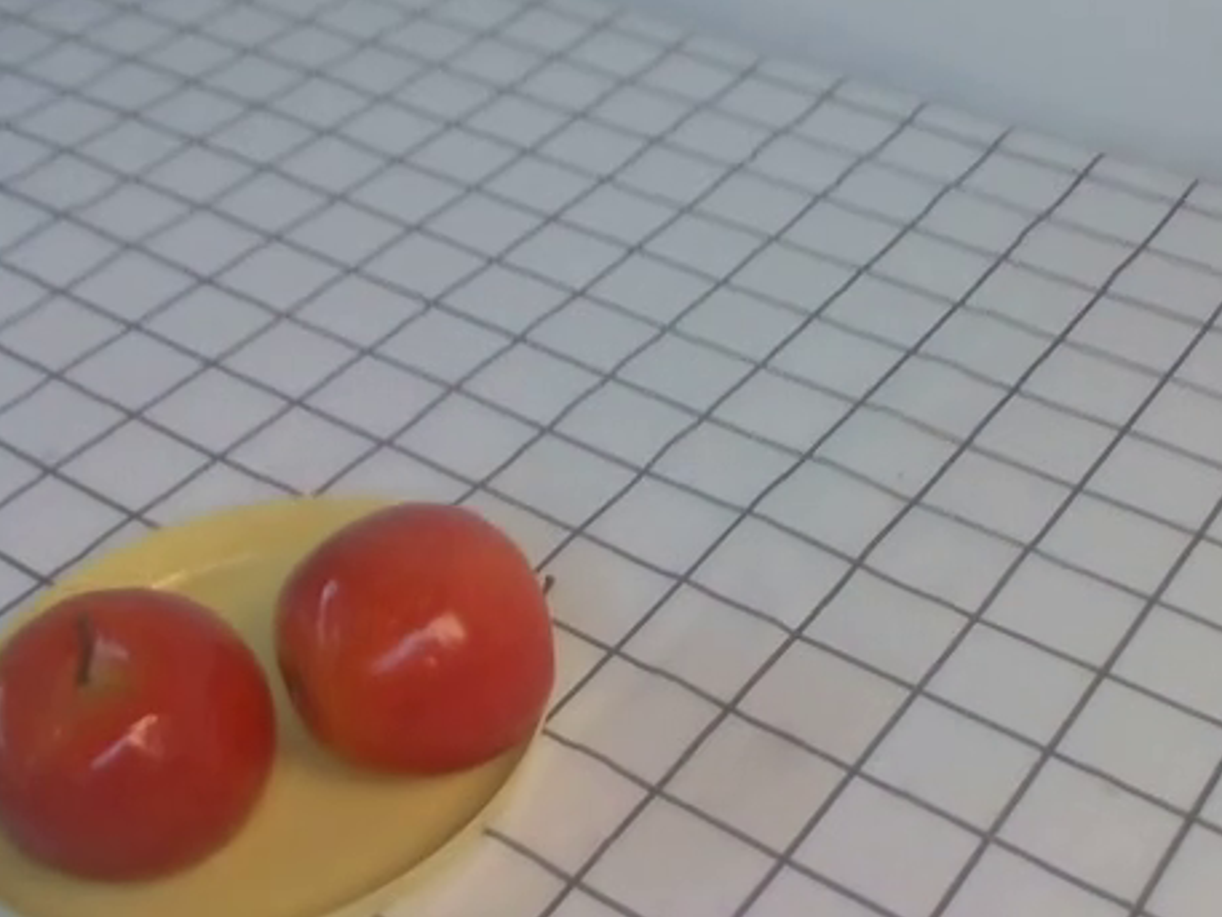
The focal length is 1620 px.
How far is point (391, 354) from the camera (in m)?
0.630
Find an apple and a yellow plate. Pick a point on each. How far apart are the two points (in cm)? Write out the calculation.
Apple: pixel (413, 626), depth ≈ 44.3 cm
Yellow plate: pixel (335, 840), depth ≈ 45.6 cm
Gap across the image ≈ 6.5 cm
Depth gap = 45.6 − 44.3 = 1.3 cm
Distance = √(gap across the image² + depth gap²) = √(6.5² + 1.3²) = 6.6 cm
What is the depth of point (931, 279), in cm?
67.0
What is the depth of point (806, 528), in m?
0.557
